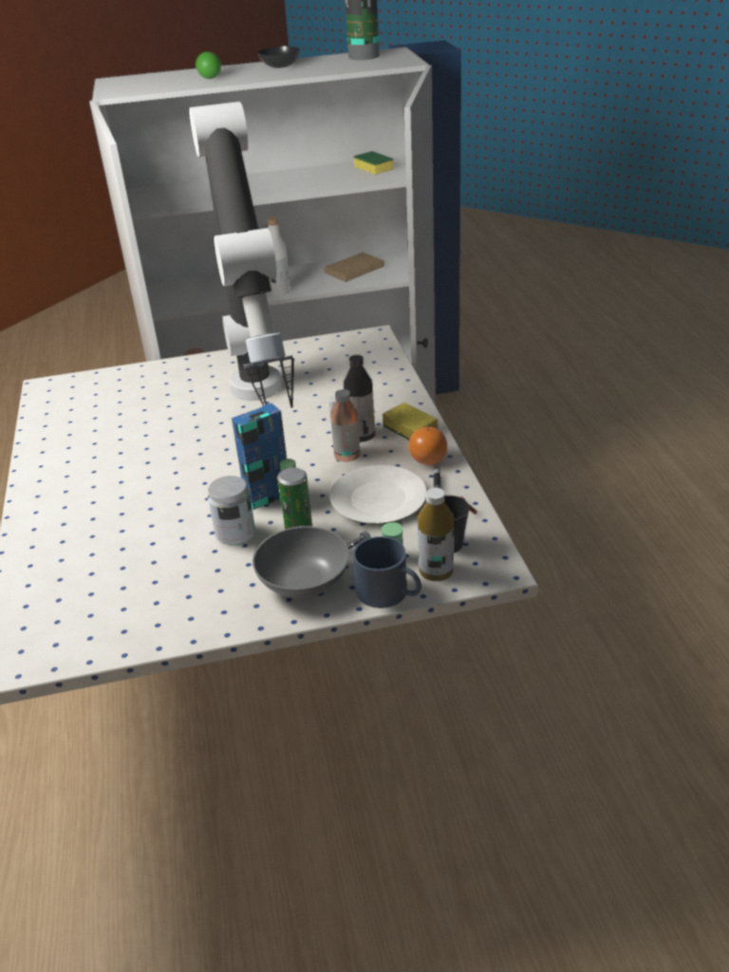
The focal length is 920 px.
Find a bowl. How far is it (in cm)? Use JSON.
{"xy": [301, 561], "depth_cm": 165.7}
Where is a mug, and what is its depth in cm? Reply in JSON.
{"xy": [383, 581], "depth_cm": 152.1}
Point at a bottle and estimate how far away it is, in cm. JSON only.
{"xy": [345, 428], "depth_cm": 186.7}
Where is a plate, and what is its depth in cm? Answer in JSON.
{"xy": [378, 494], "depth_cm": 181.3}
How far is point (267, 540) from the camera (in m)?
1.635
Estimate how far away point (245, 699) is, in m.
2.345
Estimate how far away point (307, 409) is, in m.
2.096
